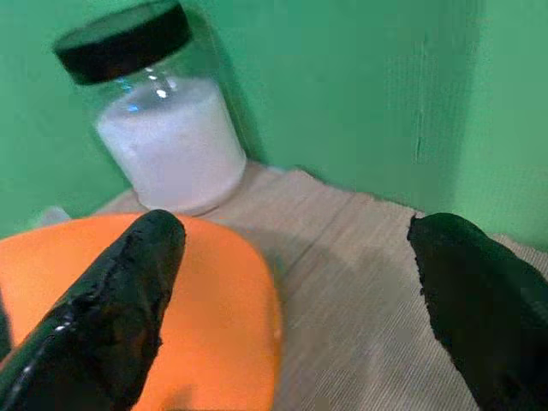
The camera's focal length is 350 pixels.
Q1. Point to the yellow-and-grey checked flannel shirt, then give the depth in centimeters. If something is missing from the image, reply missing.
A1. missing

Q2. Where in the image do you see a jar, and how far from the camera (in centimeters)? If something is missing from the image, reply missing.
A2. 163,128, 25.9 centimetres

